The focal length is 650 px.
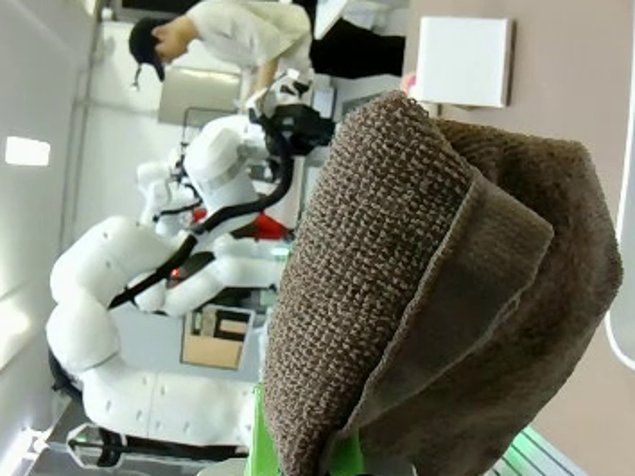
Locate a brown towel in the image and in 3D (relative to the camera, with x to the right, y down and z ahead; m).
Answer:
[424,284], at (0.018, 0.008, 0.107)

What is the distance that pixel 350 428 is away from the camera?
11.2 cm

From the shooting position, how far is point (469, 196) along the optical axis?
0.348 feet

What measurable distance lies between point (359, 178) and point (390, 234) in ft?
0.036

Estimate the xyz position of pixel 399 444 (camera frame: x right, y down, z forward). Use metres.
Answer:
(0.018, 0.044, 0.136)

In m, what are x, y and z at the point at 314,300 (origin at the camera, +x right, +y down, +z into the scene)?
(0.000, 0.011, 0.111)

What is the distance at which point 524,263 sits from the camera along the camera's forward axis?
0.113 meters

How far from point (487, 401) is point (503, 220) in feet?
0.171

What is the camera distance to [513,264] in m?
0.113

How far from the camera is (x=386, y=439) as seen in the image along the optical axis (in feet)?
0.436

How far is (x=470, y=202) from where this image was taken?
0.350ft

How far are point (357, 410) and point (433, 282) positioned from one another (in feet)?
0.084

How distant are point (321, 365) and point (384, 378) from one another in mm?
12

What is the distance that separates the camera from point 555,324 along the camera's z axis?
0.456ft

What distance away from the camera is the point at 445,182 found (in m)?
0.106
